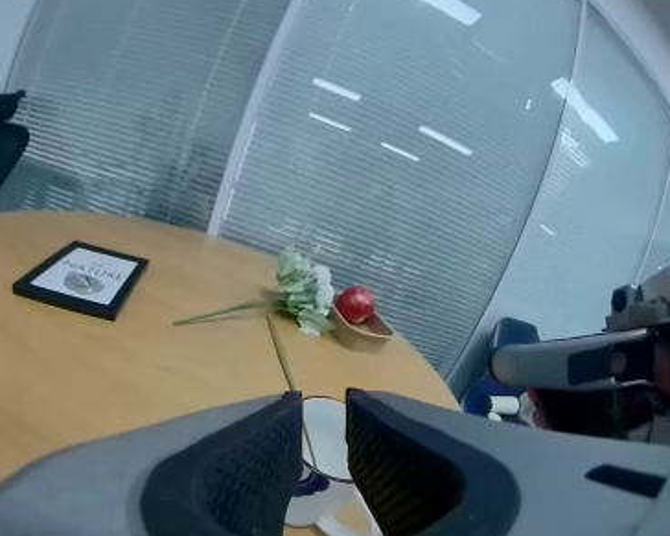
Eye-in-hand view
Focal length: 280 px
Say the depth of the cup at pixel (328, 455). Answer: 16.4 centimetres, roughly.
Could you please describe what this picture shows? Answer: A gripper with dark, textured fingers is in front of a wooden table holding a black-framed picture, an artificial-looking flower and a small container with a red fruit, with glass panels and blinds behind.
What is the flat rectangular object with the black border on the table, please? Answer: It is a picture frame holding a white print with some writing on it.
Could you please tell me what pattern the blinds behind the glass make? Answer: They make a pattern of thin, closely spaced horizontal slats.
how far is point (87, 148) from the cup at pixel (328, 455) in real life Answer: About 113.5 centimetres, straight-line.
